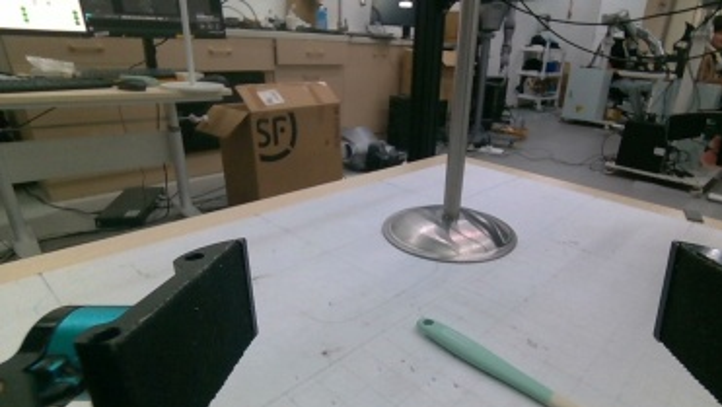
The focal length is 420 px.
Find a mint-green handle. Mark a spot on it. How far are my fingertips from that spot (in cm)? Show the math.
Where the fingertips would meet: pixel (448, 261), depth ~ 11.4 cm
Mint-green handle: pixel (444, 335), depth ~ 29.9 cm
Forward = object depth - fingertip depth = 29.9 - 11.4 = 18.5 cm
Right of the fingertips ~ 1.3 cm
Down from the fingertips ~ 6.5 cm
Distance = sqrt(forward**2 + right**2 + down**2) = sqrt(18.5**2 + 1.3**2 + 6.5**2) = 19.7 cm
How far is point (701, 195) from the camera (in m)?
2.860
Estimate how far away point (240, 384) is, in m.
0.255
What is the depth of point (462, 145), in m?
0.437
